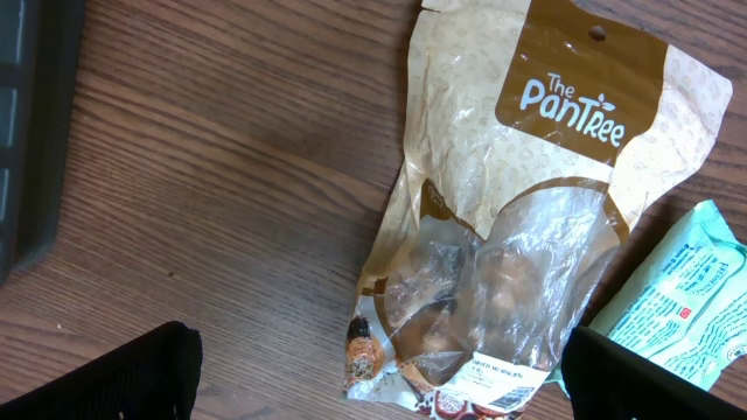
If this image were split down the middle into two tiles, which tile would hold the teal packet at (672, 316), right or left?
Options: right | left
right
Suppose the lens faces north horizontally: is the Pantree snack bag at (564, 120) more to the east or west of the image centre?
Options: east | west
east
